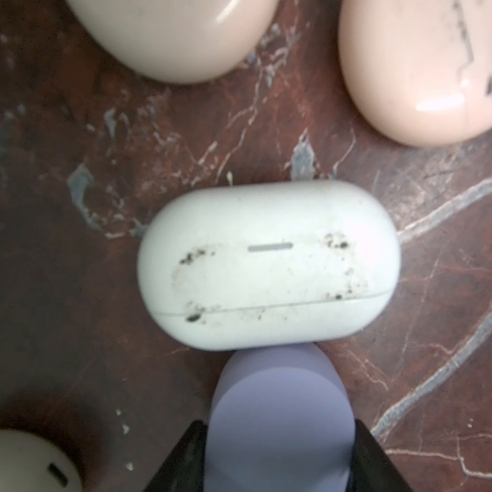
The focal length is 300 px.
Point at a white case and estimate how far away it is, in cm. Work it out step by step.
Location: (268, 263)
Edges: (138, 276), (399, 253)
Span in pixels = sqrt((399 - 138)**2 + (276 - 253)**2) = 262 px
Real span ~ 6.4 cm
Depth = focal length * real span / span in pixels = 300 * 6.4 / 262 = 7.3 cm
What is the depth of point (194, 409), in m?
0.104
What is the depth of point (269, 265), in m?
0.068
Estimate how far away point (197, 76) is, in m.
0.068
